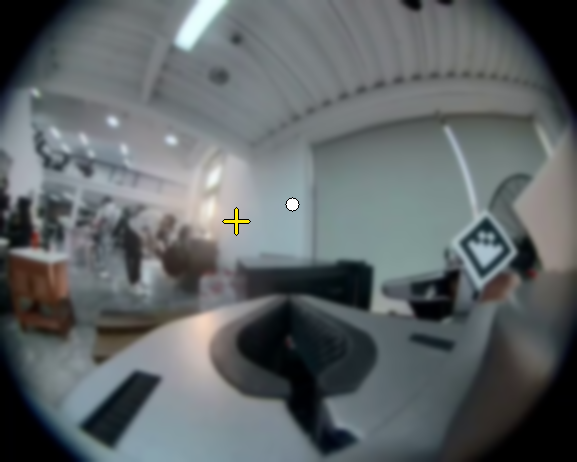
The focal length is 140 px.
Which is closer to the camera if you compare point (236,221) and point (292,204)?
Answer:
point (292,204)
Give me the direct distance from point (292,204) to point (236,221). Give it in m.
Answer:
1.33 metres
